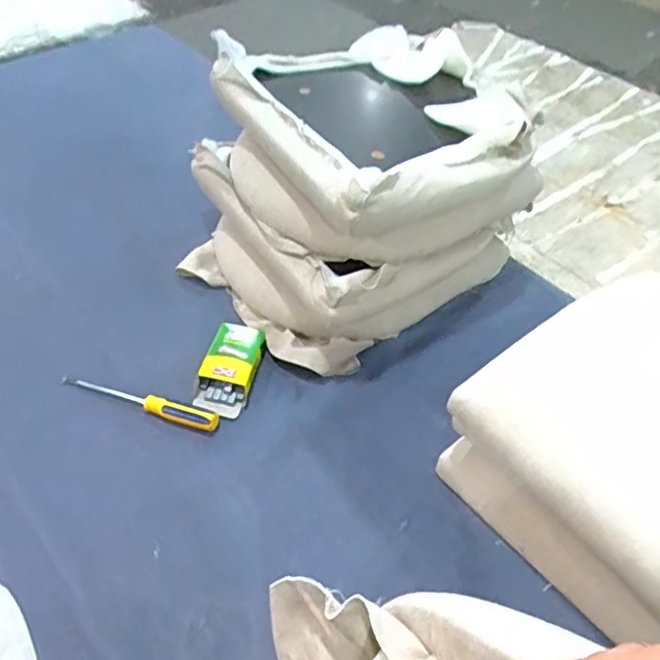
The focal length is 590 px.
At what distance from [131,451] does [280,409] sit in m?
0.219

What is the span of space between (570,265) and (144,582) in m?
1.997

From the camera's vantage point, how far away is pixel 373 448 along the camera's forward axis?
85.1cm

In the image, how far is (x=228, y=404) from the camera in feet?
2.978

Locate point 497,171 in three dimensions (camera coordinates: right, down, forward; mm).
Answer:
(250, -236, 883)

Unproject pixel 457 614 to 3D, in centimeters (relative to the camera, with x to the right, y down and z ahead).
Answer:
(8.5, 19.1, 39.7)

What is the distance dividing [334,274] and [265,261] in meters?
0.140

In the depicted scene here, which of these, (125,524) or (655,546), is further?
(125,524)

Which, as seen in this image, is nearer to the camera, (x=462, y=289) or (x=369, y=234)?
(x=369, y=234)

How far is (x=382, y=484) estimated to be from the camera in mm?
818

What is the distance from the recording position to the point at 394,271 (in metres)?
0.909

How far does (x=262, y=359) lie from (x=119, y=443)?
246 millimetres

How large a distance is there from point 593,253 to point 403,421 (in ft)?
5.840

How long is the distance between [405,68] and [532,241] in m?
1.421

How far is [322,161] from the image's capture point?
839 mm

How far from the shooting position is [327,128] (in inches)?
37.09

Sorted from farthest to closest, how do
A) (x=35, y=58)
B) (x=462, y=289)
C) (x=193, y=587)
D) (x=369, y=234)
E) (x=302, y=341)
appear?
(x=35, y=58)
(x=462, y=289)
(x=302, y=341)
(x=369, y=234)
(x=193, y=587)

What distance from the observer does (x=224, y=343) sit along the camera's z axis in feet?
3.055

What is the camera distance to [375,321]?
0.937 metres

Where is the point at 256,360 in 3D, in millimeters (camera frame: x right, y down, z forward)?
(-117, 49, 939)

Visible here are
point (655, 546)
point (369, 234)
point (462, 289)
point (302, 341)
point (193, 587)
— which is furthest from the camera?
point (462, 289)

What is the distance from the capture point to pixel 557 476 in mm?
647

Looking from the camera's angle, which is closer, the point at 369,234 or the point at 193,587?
the point at 193,587
